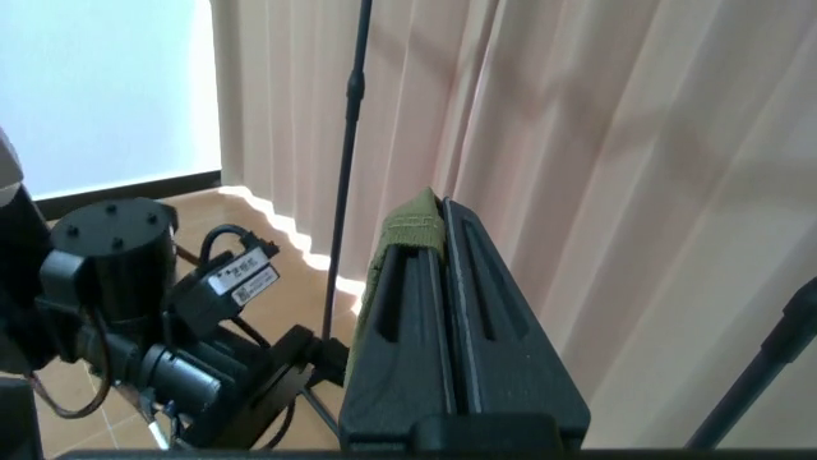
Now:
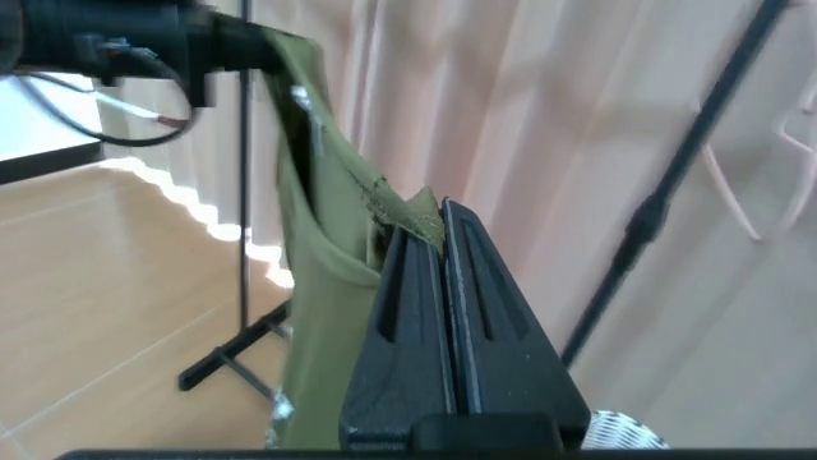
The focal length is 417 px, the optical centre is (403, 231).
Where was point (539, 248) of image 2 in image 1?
[649, 316]
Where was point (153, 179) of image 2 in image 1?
[260, 207]
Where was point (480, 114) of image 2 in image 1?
[589, 164]
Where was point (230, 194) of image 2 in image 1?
[325, 228]
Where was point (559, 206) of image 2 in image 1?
[678, 271]
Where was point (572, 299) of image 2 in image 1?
[687, 381]
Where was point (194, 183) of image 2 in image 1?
[294, 212]
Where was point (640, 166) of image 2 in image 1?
[788, 234]
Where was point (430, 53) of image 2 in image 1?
[539, 99]
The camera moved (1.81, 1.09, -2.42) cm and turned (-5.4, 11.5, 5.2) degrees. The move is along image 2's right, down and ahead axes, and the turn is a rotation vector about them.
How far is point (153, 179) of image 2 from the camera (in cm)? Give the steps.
Same point in image 1: (260, 207)
Lens distortion: small
Without the rotation = (260, 207) rotated by (5.4, -11.5, -5.2) degrees = (153, 181)
Parallax in y = 181 - 179 = 2 px, too small to triangulate
Estimated depth: about 143.4 cm
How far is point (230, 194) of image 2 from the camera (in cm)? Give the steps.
Same point in image 1: (325, 228)
Lens distortion: small
Without the rotation = (325, 228) rotated by (5.4, -11.5, -5.2) degrees = (231, 199)
Parallax in y = 199 - 194 = 5 px, too small to triangulate
Estimated depth: about 127.1 cm
